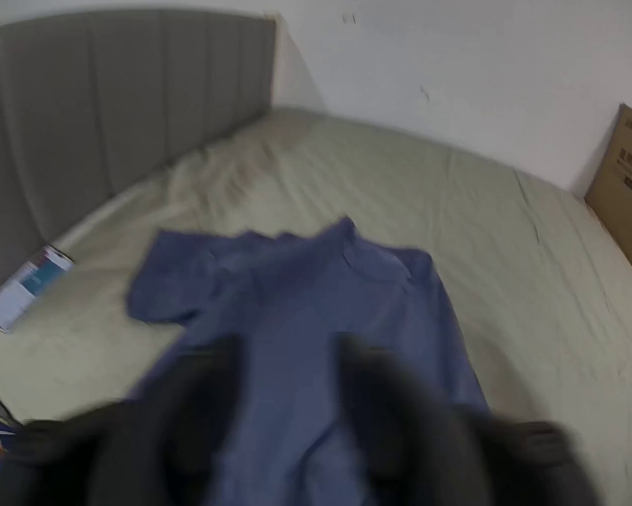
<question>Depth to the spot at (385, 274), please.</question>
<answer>40.0cm</answer>
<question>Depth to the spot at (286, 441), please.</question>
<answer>21.9cm</answer>
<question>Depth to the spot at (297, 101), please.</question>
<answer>102.2cm</answer>
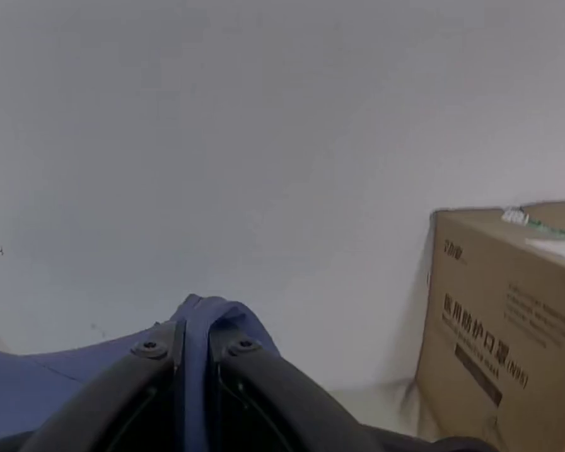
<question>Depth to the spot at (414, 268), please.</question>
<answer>95.3cm</answer>
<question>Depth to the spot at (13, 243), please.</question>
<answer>86.1cm</answer>
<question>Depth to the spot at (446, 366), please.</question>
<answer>79.6cm</answer>
